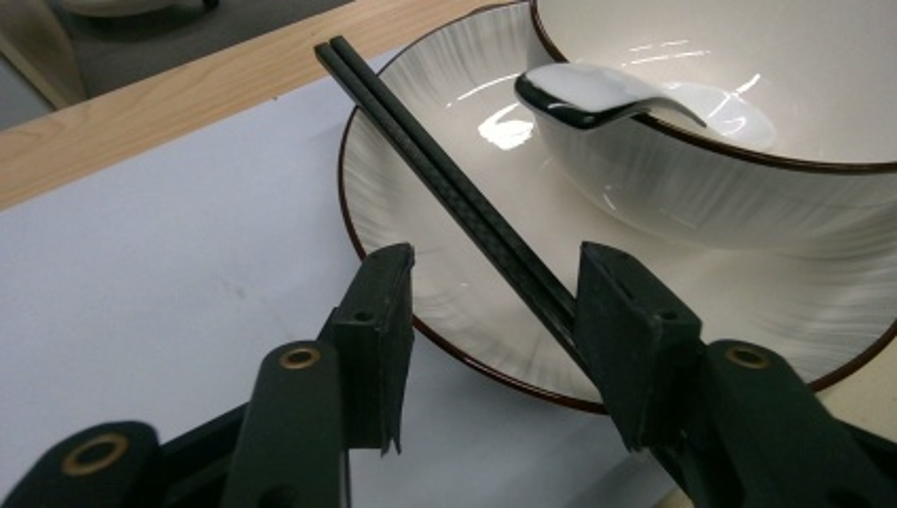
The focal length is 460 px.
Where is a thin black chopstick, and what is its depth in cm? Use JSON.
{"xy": [546, 297], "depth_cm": 10.4}
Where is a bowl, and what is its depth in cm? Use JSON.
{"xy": [785, 58], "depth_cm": 15.1}
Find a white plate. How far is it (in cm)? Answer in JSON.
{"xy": [804, 301], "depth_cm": 13.3}
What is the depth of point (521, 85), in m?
0.077
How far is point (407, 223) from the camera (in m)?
0.162
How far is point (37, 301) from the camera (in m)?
0.167
